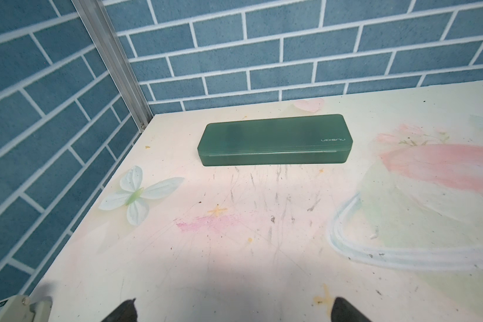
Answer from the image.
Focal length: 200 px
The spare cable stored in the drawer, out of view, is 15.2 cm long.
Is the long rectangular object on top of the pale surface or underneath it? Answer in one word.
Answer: On
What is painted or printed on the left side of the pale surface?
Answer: A pale flower or butterfly design
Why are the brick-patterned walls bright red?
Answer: They aren't red; they're blue
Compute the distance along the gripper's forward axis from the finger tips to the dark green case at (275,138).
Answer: approximately 203 mm
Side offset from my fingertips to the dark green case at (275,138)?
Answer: 60 mm to the right
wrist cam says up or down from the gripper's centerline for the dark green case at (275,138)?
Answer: up
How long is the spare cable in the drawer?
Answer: 15.2 cm
